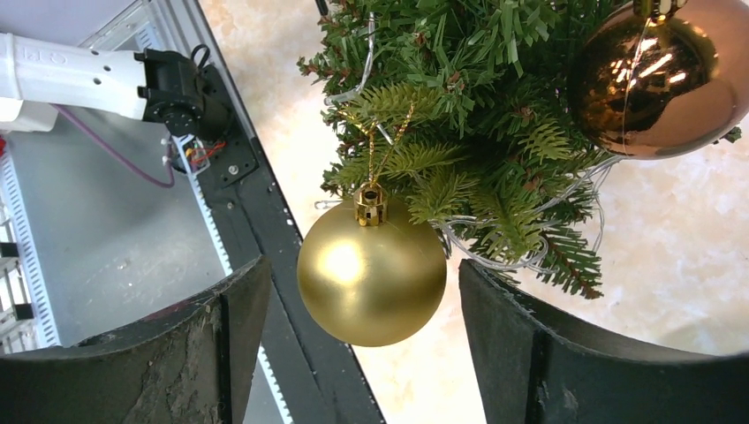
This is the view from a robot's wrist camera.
**Question:** Imagine arms parked at each side of the frame. Which arm, right or left, would need to stretch less to reach the copper bauble at x=659, y=81?
**Answer:** Right.

**Question:** If this shot were displayed unmirrored, unlike a selfie preview, is the gold bauble at x=370, y=265 on the left or right of the copper bauble at x=659, y=81?
**Answer:** Left.

**Question:** Which is safer from a crop that removes the bottom part of the photo, the copper bauble at x=659, y=81 or the gold bauble at x=370, y=265?
**Answer:** The copper bauble.

